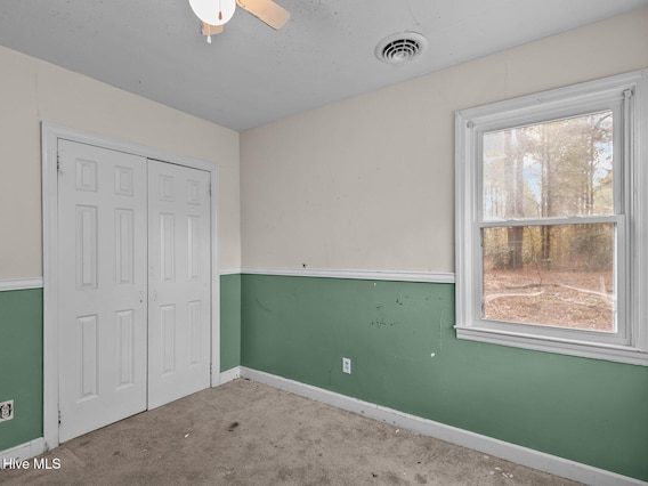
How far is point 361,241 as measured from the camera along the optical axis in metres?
2.74

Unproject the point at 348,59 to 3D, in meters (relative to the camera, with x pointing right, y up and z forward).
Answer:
(0.15, 1.14, 2.23)

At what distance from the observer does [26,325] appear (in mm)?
2177

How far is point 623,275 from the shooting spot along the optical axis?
1861 mm

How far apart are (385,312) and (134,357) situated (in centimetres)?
193

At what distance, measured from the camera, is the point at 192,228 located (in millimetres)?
3119

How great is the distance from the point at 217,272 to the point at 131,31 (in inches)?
77.8

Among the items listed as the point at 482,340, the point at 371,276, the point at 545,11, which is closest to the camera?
the point at 545,11

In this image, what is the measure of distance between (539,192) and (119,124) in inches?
114

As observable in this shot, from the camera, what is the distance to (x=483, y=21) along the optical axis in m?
1.86

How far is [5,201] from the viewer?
2.10m

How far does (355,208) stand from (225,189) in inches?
54.2

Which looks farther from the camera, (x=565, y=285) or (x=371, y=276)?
(x=371, y=276)

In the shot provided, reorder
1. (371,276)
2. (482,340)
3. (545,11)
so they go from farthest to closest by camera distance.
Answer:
(371,276) > (482,340) > (545,11)

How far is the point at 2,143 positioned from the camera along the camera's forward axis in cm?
209

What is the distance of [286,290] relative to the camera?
3191mm

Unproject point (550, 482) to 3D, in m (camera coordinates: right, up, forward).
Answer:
(1.22, -1.29, 1.93)

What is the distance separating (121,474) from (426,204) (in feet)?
8.10

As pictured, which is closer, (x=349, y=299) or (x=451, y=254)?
(x=451, y=254)

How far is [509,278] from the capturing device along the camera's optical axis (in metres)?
2.20

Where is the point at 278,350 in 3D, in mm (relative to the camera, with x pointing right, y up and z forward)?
(-409, -978, 3228)

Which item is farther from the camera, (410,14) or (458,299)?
(458,299)

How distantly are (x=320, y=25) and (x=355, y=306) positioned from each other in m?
1.89
